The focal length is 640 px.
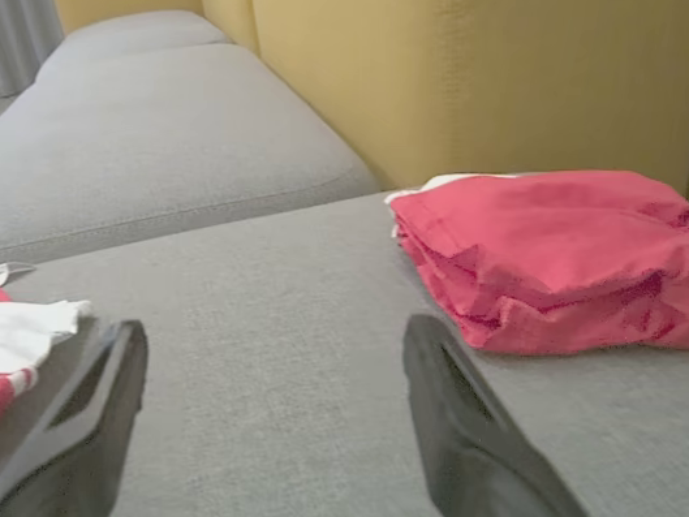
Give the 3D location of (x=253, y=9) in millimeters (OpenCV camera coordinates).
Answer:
(-228, -617, 1602)

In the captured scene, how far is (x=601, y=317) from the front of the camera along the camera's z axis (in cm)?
30.5

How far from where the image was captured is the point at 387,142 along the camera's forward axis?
0.774 metres

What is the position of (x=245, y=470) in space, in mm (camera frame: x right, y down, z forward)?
(-39, 84, 246)

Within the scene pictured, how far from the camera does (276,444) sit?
0.258m

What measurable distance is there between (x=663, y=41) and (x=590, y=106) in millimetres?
89

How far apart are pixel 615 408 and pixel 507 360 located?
4.9 cm

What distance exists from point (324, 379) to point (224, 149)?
0.483 metres

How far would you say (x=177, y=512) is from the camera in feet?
0.755

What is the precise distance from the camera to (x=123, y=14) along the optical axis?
105.60 inches

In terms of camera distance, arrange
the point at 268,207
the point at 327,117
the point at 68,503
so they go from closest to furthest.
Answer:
the point at 68,503, the point at 268,207, the point at 327,117

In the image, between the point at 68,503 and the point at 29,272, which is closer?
the point at 68,503

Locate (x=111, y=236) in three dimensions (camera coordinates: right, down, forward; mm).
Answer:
(-234, -23, 624)

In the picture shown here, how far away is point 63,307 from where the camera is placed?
1.100 ft

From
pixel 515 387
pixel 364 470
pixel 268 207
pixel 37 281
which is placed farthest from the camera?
pixel 268 207

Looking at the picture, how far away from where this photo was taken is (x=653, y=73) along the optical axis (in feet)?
2.172

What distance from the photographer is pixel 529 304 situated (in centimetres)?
30.0

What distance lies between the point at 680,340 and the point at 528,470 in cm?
26.1

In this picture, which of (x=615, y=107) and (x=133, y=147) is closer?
(x=615, y=107)

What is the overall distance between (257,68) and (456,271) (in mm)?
991

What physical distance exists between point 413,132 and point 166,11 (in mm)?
2307

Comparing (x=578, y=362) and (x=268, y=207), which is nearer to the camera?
(x=578, y=362)

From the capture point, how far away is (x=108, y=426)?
0.271 feet
